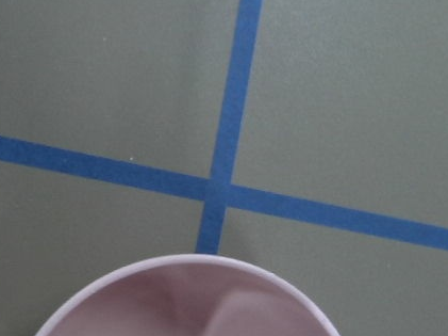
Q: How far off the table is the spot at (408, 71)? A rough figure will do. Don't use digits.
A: Zero centimetres.
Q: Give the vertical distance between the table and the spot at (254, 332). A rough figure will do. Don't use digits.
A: Two centimetres.
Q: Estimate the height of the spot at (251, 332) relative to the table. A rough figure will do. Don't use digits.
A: Two centimetres.
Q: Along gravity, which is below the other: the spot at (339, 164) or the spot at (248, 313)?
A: The spot at (339, 164).
